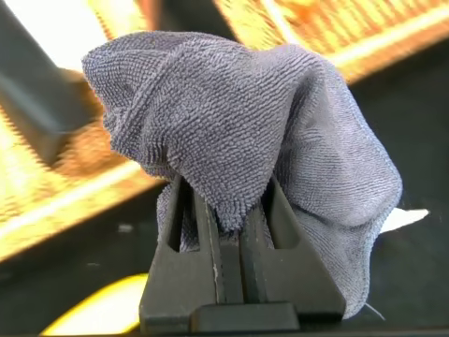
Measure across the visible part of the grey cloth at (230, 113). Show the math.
True size ~ 12.6 cm
Opposite edges: (124, 37), (383, 222)
Size in pixels = sqrt((383 - 124)**2 + (222 - 37)**2) = 318 px
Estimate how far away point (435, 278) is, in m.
0.254
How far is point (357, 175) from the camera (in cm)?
11.9
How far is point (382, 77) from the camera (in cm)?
30.0
